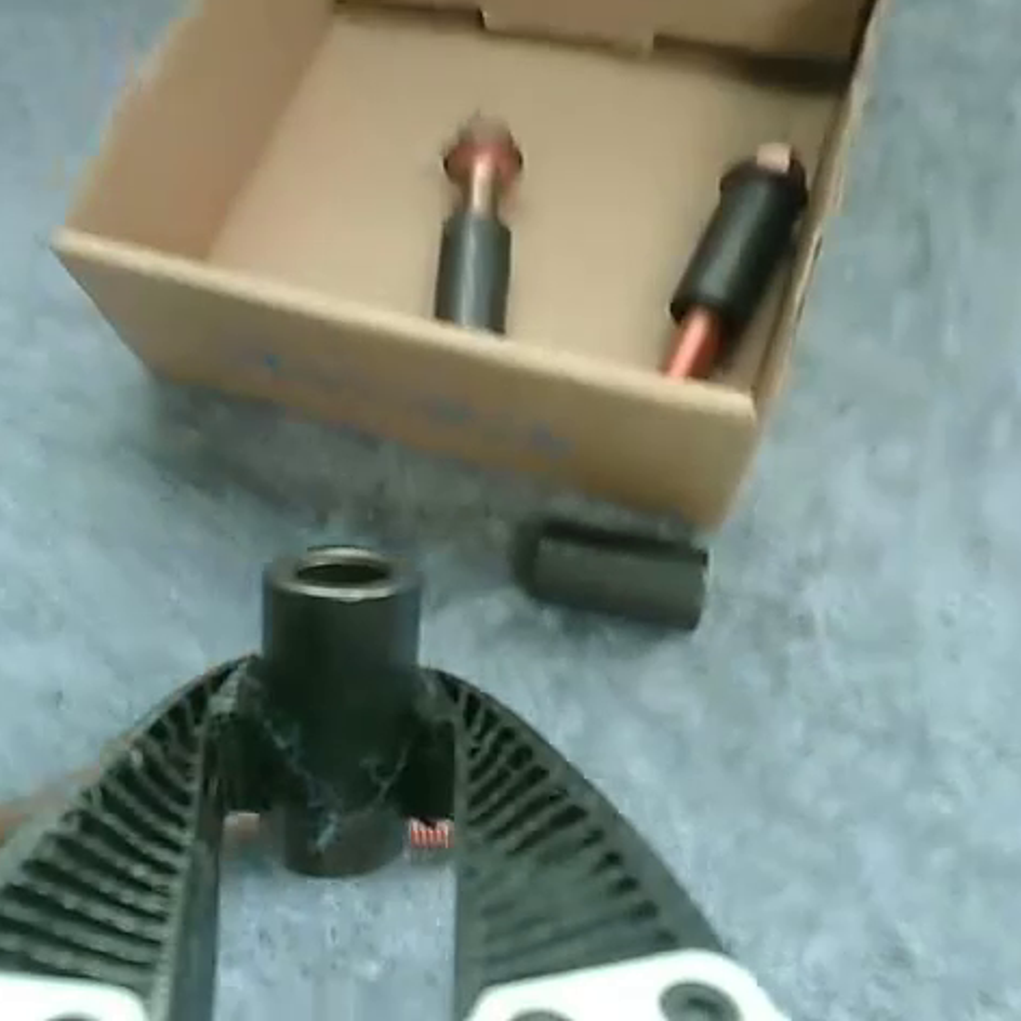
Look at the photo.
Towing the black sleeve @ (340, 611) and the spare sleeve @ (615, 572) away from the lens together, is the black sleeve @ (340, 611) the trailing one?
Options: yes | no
yes
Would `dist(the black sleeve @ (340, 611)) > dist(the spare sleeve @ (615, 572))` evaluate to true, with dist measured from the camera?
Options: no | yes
no
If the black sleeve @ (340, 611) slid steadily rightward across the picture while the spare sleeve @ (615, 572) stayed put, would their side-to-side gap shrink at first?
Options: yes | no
yes
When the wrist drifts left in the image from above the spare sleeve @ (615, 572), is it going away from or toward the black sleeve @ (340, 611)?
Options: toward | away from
toward
